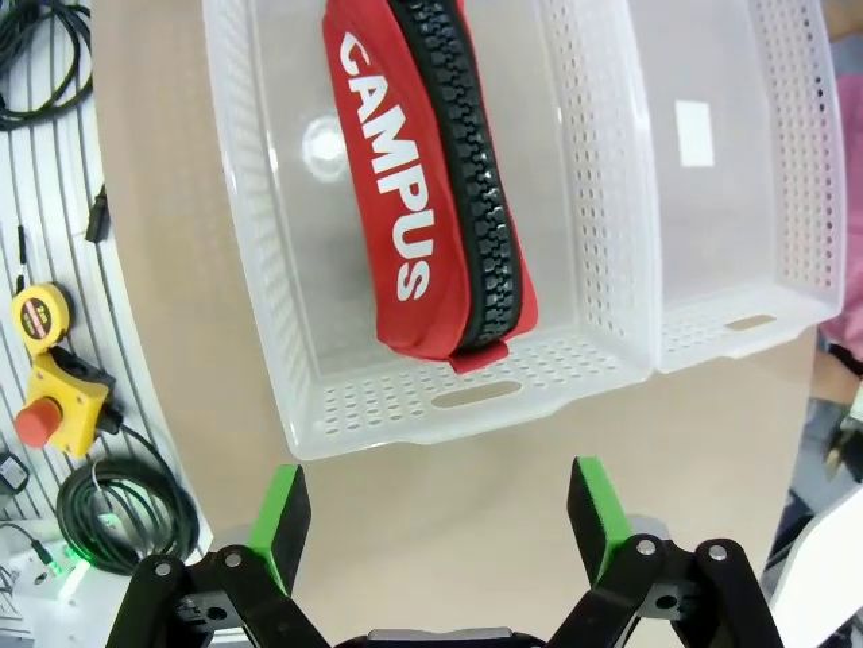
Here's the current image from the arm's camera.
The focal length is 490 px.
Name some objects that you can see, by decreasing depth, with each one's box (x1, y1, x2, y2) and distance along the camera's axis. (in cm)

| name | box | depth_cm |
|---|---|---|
| coiled black cable | [57, 425, 200, 575] | 44.1 |
| white plastic basket | [630, 0, 847, 371] | 31.3 |
| white plastic basket | [204, 0, 659, 459] | 28.4 |
| red pencil case | [322, 0, 538, 373] | 21.8 |

